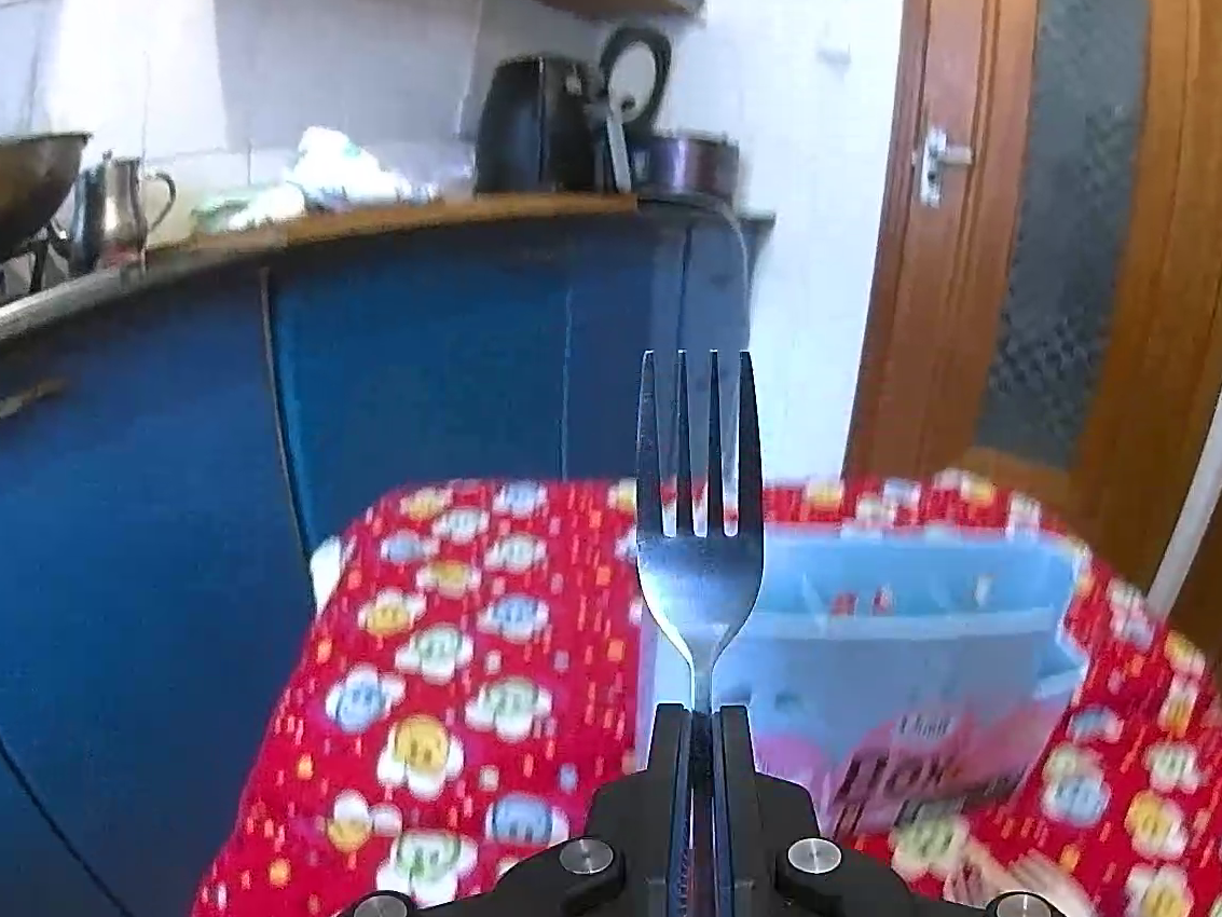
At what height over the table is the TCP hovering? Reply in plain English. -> The tips are 131 mm up.
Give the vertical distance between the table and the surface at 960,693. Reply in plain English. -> Its height is 75 mm.
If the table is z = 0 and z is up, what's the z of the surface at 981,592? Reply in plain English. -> Its height is 74 mm.
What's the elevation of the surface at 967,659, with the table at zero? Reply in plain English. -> Its height is 90 mm.
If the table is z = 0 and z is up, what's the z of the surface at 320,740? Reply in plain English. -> Its height is 0 mm.
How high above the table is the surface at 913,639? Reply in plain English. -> It's 102 mm up.
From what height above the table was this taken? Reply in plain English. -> The camera is at 227 mm.
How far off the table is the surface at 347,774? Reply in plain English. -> Its height is 0 mm.
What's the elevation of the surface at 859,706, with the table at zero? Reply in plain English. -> It's 73 mm up.
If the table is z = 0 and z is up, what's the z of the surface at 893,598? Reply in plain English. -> Its height is 74 mm.
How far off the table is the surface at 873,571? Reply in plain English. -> Its height is 88 mm.
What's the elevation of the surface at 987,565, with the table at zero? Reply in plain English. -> It's 88 mm up.
